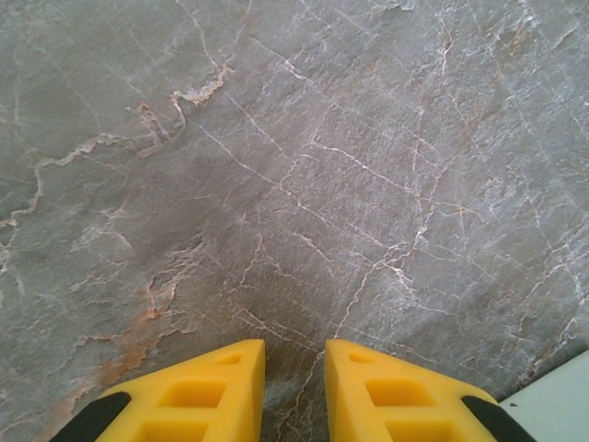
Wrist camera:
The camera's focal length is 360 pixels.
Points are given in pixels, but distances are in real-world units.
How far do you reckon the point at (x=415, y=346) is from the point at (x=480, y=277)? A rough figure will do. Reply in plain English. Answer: Between the point at (x=415, y=346) and the point at (x=480, y=277), the distance is 1 inch.
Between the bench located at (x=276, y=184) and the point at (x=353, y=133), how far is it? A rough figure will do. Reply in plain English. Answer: The distance from the point at (x=353, y=133) to the bench located at (x=276, y=184) is 1 inch.
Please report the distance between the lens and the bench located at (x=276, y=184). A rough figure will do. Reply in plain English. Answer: The distance between the lens and the bench located at (x=276, y=184) is 4 inches.
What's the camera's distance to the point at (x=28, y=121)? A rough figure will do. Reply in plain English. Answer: The point at (x=28, y=121) lies at roughly 3 inches from the camera.
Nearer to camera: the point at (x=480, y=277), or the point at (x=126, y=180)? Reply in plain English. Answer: Comparing the point at (x=480, y=277) and the point at (x=126, y=180), the smaller distance from the camera belongs to the point at (x=126, y=180).
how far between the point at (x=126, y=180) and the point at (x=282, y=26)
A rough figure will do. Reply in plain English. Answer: Taking depth into account, the point at (x=126, y=180) and the point at (x=282, y=26) are 2 inches apart.
